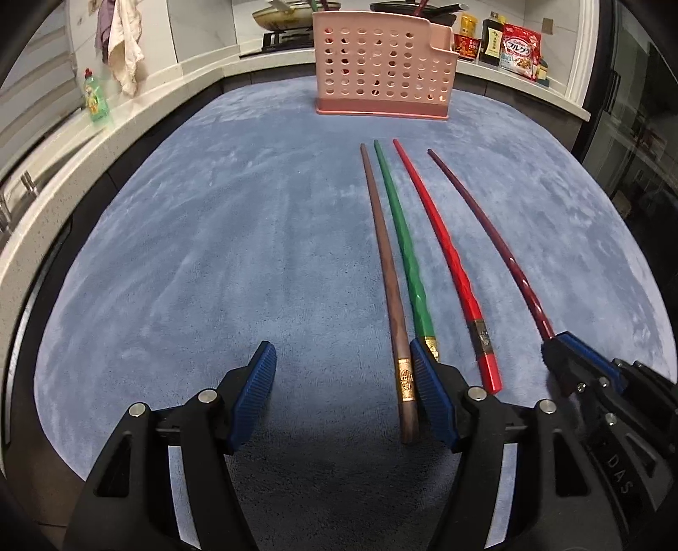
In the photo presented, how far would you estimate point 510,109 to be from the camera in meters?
0.40

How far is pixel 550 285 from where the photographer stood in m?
0.14

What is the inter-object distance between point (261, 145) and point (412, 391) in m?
0.26

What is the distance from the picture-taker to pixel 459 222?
0.17 m

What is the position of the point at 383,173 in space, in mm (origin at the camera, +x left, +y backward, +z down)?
(-36, -203, -84)

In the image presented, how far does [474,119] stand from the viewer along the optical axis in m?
0.32

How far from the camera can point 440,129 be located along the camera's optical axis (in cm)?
27.2

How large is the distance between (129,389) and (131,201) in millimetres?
203

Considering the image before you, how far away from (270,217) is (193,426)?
14.3 cm

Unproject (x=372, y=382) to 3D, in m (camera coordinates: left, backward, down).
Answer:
(-0.015, -0.112, 0.049)

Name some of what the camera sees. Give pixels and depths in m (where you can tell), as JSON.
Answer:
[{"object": "green soap bottle", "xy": [96, 98]}, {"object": "brown chopstick", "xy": [387, 271], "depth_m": 0.144}, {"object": "dark red chopstick", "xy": [487, 228], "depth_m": 0.169}, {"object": "pink perforated utensil holder", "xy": [383, 72], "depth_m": 0.245}]

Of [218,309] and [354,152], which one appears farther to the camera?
[354,152]

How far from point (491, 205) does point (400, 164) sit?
88 mm

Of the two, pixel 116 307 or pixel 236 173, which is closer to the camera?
pixel 116 307

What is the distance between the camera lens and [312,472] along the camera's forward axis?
0.09m

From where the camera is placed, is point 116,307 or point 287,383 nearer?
point 287,383

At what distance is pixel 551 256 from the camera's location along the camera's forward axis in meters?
0.16

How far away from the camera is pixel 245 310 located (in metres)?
0.13
